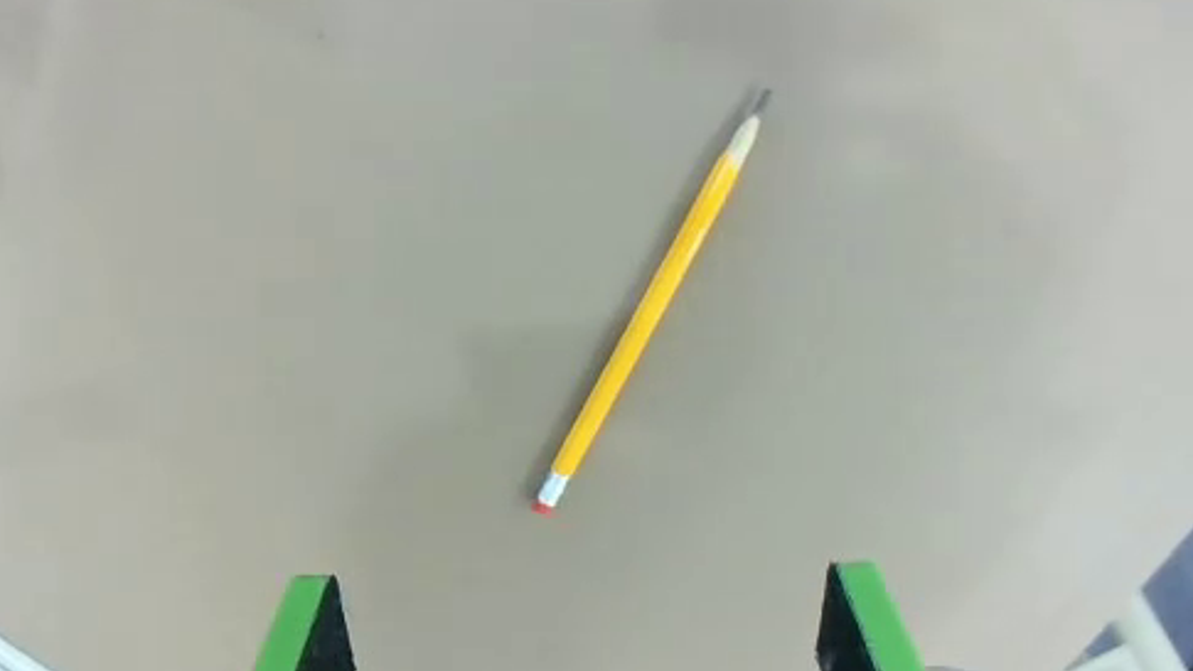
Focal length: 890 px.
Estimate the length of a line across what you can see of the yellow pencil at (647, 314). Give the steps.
Physical size ≈ 15.9 cm
Opposite edges: (540, 512), (768, 94)
Apparent size = √((768 − 540)² + (512 − 94)²) = 476 px
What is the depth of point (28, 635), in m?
0.34
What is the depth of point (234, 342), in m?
0.29
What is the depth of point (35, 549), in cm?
32.0
